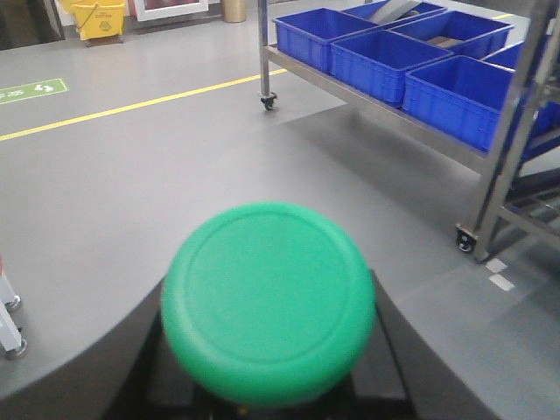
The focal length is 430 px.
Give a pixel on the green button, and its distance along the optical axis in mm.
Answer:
[267,298], 78 mm

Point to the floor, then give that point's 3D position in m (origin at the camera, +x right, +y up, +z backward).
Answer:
[132, 193], at (-0.601, -0.014, -1.903)

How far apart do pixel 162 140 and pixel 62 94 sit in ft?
3.30

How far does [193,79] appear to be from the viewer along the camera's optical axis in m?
3.01

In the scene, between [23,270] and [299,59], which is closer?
[23,270]

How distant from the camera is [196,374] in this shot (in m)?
0.07

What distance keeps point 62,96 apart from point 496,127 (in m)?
2.51

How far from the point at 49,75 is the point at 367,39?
7.493 ft

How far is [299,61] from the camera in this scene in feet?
7.04

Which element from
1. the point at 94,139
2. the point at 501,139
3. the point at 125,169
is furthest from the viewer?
the point at 94,139

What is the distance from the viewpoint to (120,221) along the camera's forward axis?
1.75 metres

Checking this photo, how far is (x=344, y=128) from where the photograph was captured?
2.37 metres

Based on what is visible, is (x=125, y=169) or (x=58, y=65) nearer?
(x=125, y=169)

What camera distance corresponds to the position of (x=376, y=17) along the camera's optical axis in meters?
2.36

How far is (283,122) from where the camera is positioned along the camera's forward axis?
2.45 m

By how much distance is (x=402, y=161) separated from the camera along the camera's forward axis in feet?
6.85

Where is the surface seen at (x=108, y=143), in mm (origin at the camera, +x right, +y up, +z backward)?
(-849, 251, -2287)

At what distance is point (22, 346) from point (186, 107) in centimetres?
169.2

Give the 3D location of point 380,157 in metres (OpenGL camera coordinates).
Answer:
(0.540, 0.160, -2.116)
